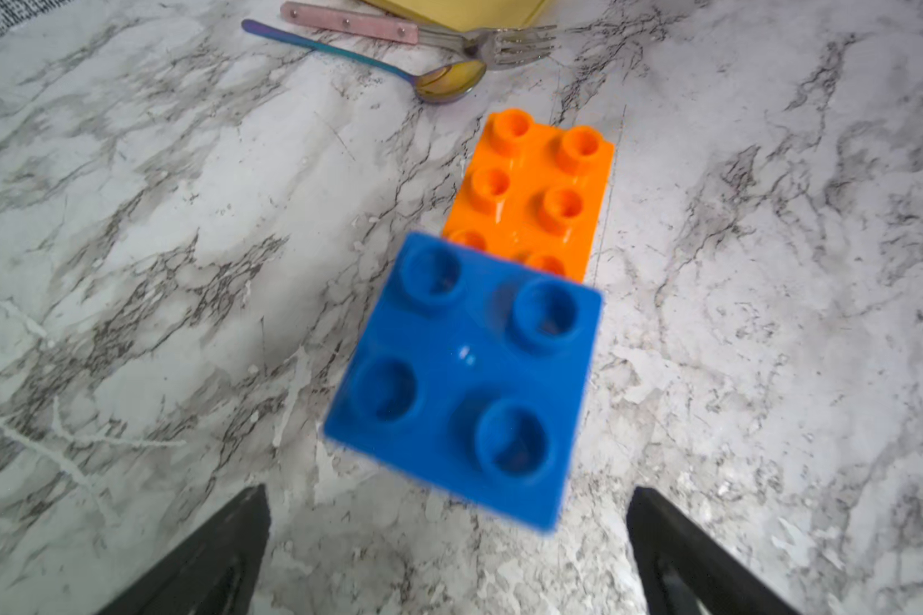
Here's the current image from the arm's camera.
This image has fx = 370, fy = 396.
Across and up/down, how far is the rainbow spoon at (358, 58) from where the TCP is pointing in meters?

The offset is 0.058 m to the left and 0.109 m up.

What's the left-right separation from the fingertips to the orange brick at (531, 184) in meters?

Something like 0.019 m to the right.

To get the orange brick at (531, 184) straight ahead of the gripper, up or down in its camera view?

In the picture, up.

in gripper frame, up/down to the pink-handled fork at (351, 23) in meters?

The pink-handled fork at (351, 23) is 0.131 m up.

Should you shift left or right to be lined up with the pink-handled fork at (351, 23)?

Left, no doubt.

How far does the hand need to go straight ahead to be even with the pink-handled fork at (351, 23) in meters?

Roughly 0.264 m.

